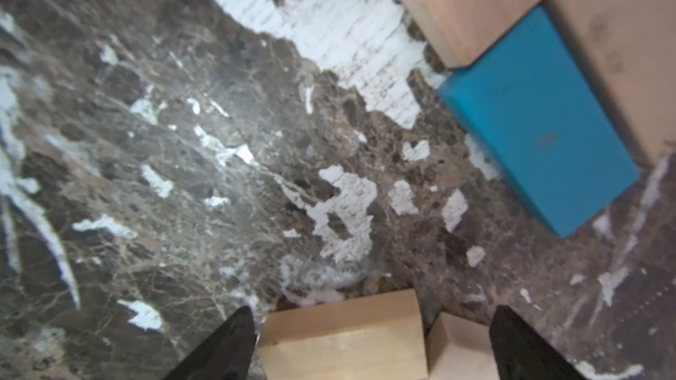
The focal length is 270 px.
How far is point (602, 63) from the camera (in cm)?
7.1
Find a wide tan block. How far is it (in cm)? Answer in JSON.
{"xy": [342, 347], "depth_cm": 9.8}
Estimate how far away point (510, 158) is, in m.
0.079
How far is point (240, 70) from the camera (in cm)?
8.2
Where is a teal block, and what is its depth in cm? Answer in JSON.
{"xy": [522, 99], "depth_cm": 7.4}
